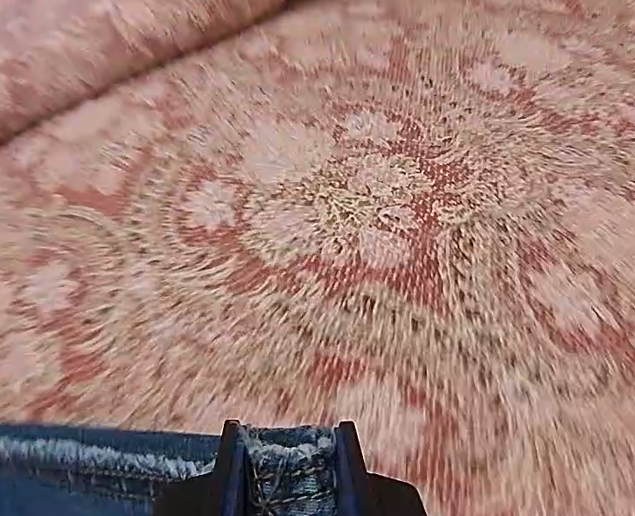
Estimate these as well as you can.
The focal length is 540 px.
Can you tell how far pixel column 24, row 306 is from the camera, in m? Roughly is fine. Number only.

0.39

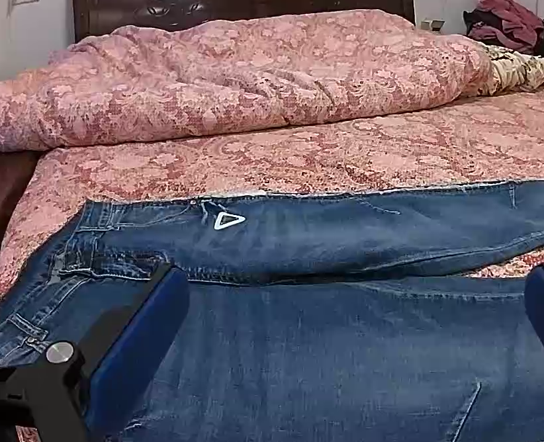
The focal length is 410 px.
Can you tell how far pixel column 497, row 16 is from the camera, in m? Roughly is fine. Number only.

2.05

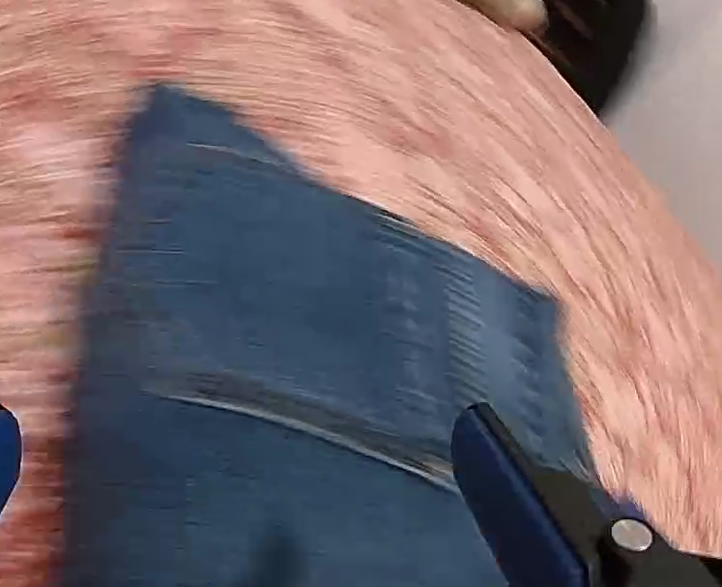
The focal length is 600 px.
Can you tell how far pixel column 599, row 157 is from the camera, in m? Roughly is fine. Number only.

1.16

